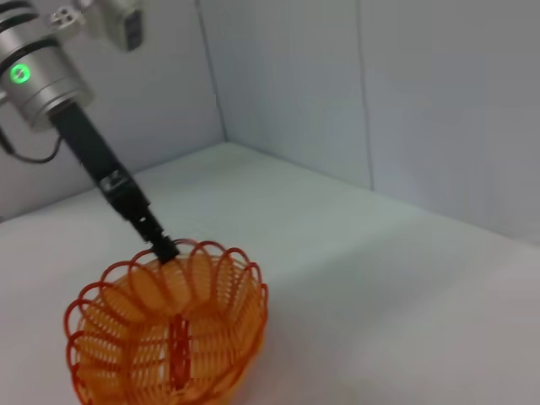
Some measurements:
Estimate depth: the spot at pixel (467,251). 48.9 cm, roughly.
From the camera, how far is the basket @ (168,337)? 41.3 cm or so.
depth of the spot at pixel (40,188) Roughly 81.5 cm from the viewpoint.
